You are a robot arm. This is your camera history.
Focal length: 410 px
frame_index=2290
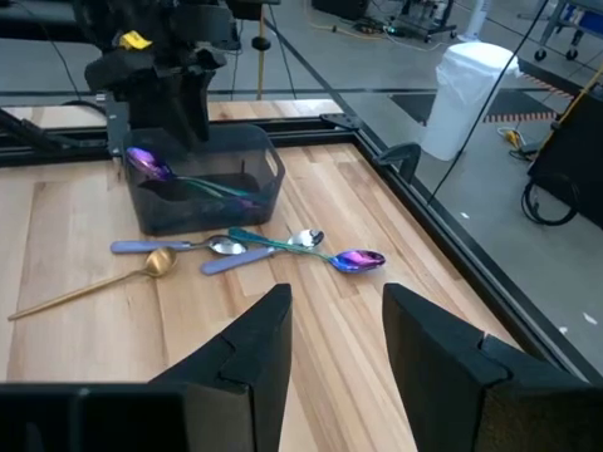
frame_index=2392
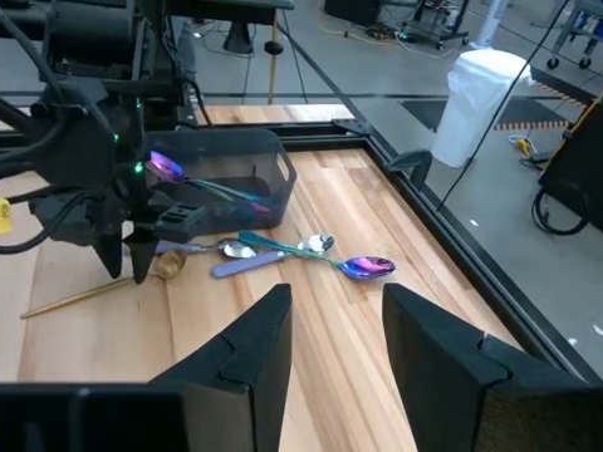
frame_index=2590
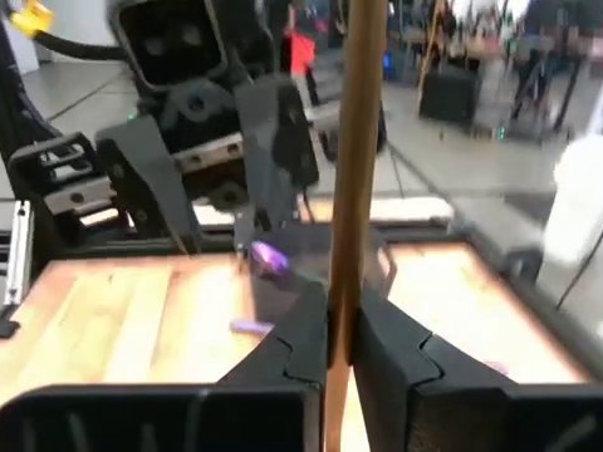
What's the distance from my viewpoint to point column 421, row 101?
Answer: 16.9 ft
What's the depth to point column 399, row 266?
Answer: 2.3 ft
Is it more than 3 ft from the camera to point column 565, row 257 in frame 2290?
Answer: yes
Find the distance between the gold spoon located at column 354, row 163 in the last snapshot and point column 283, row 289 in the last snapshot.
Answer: 1.6 ft
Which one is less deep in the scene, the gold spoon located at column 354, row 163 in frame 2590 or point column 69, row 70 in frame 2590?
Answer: the gold spoon located at column 354, row 163 in frame 2590
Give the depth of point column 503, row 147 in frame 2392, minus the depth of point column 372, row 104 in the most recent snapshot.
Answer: 9.4 ft
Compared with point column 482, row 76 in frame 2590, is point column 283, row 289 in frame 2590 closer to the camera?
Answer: yes
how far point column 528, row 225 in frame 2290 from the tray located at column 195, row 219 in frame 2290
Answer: 7.1 ft
